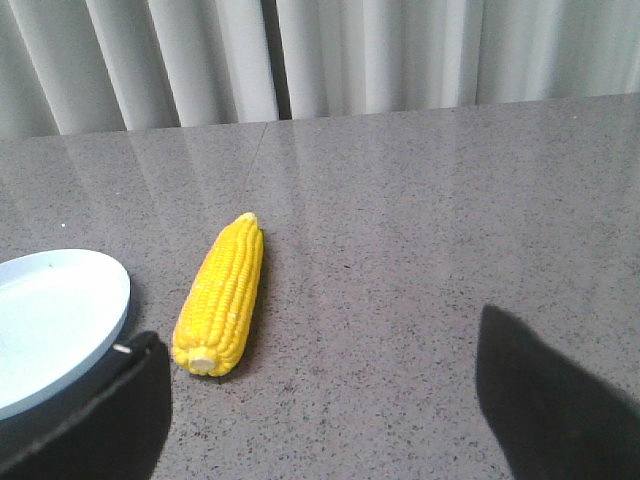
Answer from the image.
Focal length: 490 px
If I wanted my jaws lined up with the plate at (63, 297), how far would I slide sideways?
[A] right 23 cm [B] left 23 cm
B
How far ahead along the tool axis is the plate at (63, 297) from the TCP?
[A] 44 cm [B] 29 cm
B
Do I correct left or right to get aligned with the corn at (212, 327)?
[A] left [B] right
A
How deep is the corn at (212, 327) relative to the fingertips, in the gripper's pointing direction?
[A] 11 cm [B] 4 cm [C] 7 cm [D] 19 cm
D
